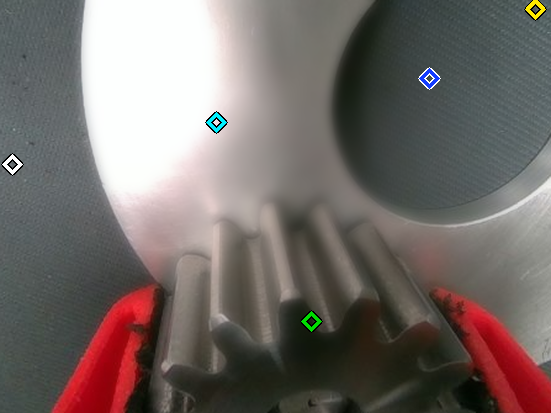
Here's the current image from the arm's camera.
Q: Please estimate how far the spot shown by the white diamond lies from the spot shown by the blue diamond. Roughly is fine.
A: 83 millimeters
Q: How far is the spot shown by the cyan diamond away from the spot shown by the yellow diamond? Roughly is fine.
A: 64 millimeters
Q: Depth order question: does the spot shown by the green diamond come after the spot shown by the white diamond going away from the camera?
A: nope
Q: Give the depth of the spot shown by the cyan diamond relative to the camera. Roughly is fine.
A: 85 millimeters
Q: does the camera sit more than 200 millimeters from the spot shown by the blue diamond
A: nope
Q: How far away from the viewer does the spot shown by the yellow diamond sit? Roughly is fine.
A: 92 millimeters
